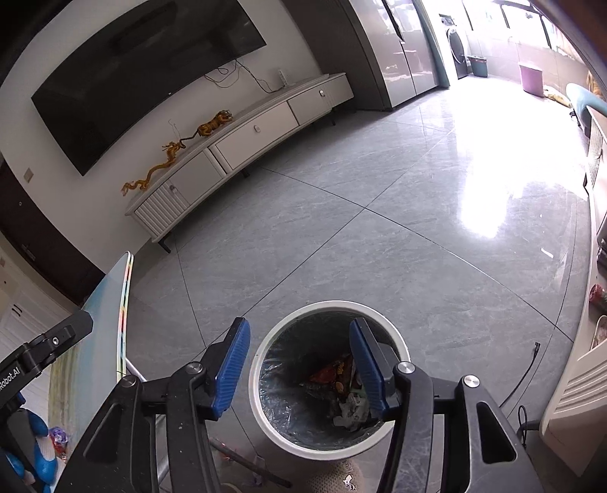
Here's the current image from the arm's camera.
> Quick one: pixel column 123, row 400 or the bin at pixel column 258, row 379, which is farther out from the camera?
That's the bin at pixel column 258, row 379.
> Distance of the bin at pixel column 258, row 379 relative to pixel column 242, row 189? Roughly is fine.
Roughly 131 centimetres.
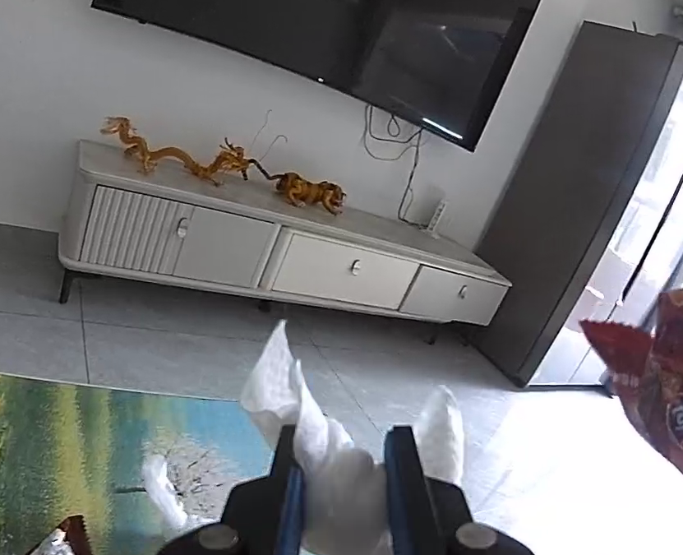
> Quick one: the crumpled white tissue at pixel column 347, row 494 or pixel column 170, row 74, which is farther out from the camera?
That's pixel column 170, row 74.
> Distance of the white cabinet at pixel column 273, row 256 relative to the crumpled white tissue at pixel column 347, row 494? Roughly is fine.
Roughly 150 centimetres.
